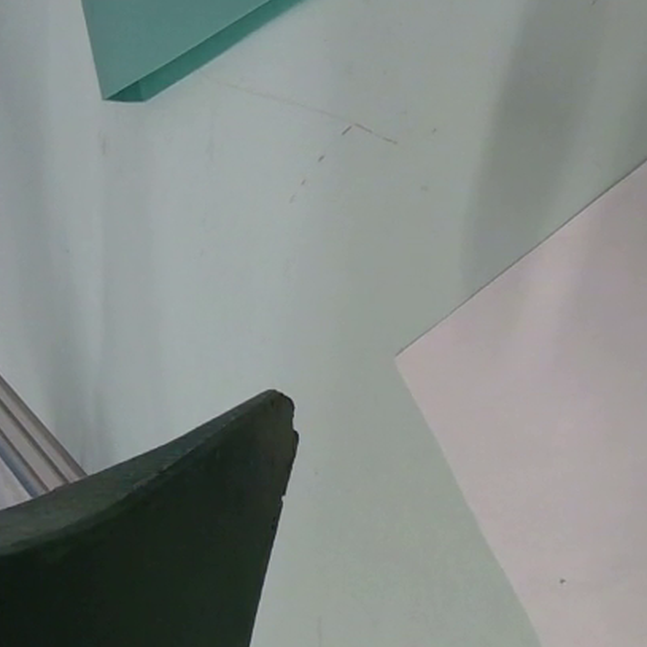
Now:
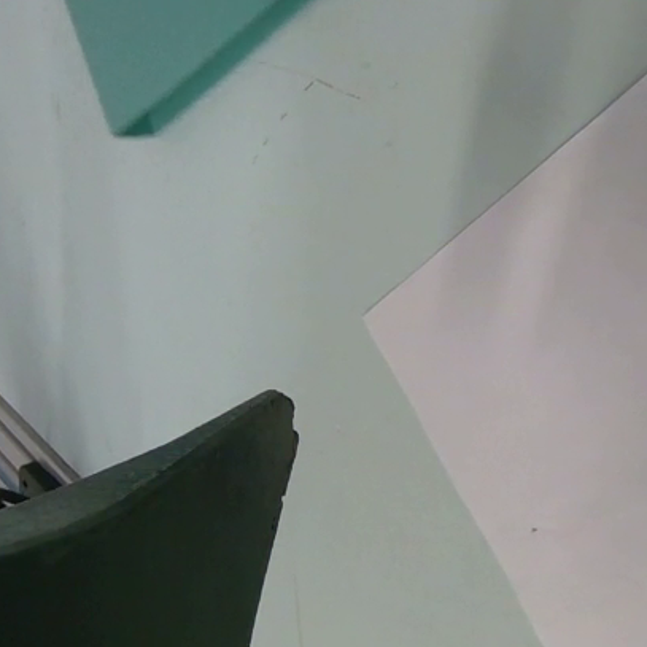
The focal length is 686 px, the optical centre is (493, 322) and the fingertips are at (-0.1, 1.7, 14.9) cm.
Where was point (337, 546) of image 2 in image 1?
[363, 587]
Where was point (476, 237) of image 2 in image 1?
[508, 285]
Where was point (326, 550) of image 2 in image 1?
[352, 591]
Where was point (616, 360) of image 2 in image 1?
out of view
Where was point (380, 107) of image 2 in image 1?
[416, 152]
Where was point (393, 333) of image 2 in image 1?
[424, 375]
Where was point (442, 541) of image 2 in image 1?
[469, 587]
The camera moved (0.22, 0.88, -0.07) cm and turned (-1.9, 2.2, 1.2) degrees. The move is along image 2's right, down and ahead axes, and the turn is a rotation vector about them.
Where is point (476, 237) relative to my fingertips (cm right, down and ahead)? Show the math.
Same point in image 1: (508, 285)
Lens distortion: small
Without the rotation = (508, 285) rotated by (1.9, -2.2, -1.2) degrees = (481, 262)
Parallax in y = 262 − 237 = 25 px
Pixels from centre = 262 − 322 = -60 px
Depth = (focal length × move down − pixels from centre × move ahead) / parallax = (686 × 0.88 − (-60) × (-0.07)) / 25 = (603.68 − 4.2) / 25 = 599.48 / 25 = 24.0 cm
Right of the camera = (x − centre x) × depth / focal length = (476 − 493) × 24.0 / 686 = -0.6 cm
Down from the camera = (y − centre y) × depth / focal length = (237 − 322) × 24.0 / 686 = -3.0 cm
Offset = (right, down, depth) − fingertips = (-0.6, -3.0, 24.0) − (-0.1, 1.7, 14.9) = (-0.5, -4.7, 9.1) cm
Between the fingers? no
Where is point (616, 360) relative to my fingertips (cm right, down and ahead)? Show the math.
Same point in image 1: out of view, so can't triangulate
Estimated depth ≈ 22.3 cm
Right of the camera = (x − centre x) × depth / focal length = (616 − 493) × 22.3 / 686 = 4.0 cm
Down from the camera = (y − centre y) × depth / focal length = (360 − 322) × 22.3 / 686 = 1.2 cm
Offset = (right, down, depth) − fingertips = (4.0, 1.2, 22.3) − (-0.1, 1.7, 14.9) = (4.1, -0.5, 7.4) cm
Between the fingers? no
